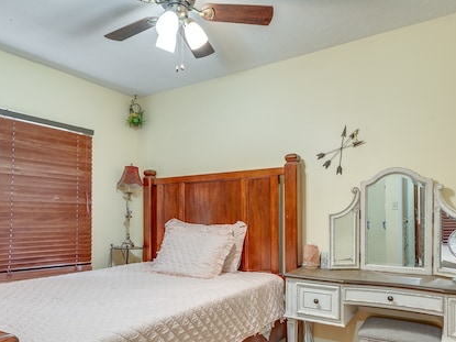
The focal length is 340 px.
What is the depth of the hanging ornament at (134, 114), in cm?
367.2
